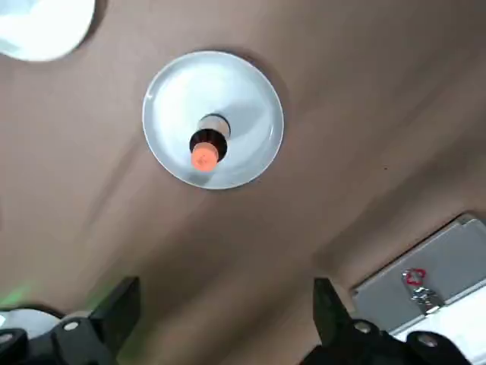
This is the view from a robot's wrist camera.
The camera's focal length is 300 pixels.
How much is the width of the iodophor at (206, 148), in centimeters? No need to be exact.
4

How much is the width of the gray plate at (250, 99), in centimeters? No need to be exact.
18

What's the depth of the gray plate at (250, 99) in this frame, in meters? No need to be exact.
0.38

